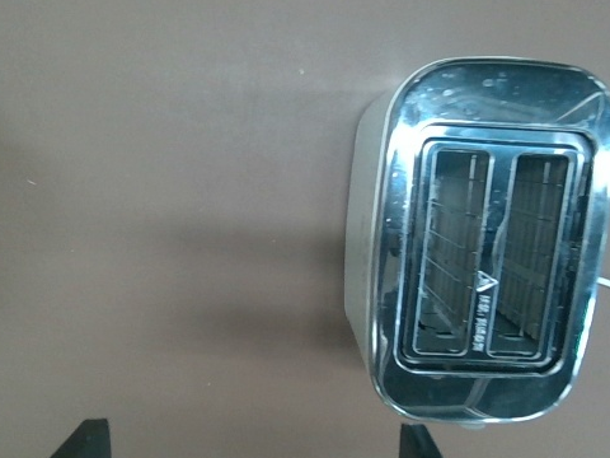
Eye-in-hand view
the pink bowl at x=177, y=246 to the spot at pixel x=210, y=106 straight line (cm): Pink bowl not found.
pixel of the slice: Slice not found.
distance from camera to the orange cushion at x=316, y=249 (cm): Not in view.
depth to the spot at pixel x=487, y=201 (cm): 32.6
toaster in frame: True.
